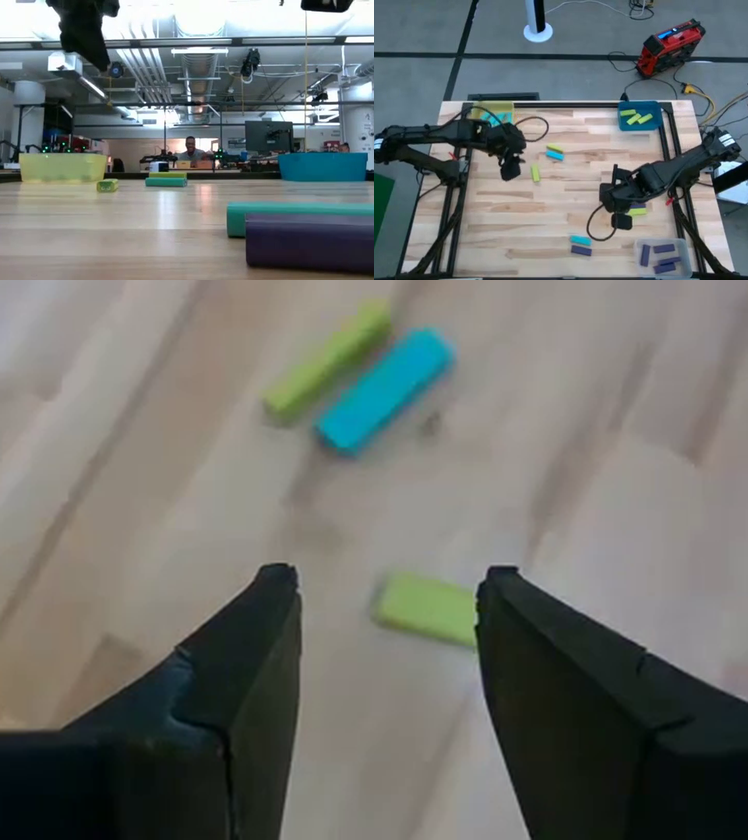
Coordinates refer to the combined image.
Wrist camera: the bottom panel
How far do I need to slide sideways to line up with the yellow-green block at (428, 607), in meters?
0.034 meters to the right
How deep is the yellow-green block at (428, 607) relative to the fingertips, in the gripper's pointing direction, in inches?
6.7 inches
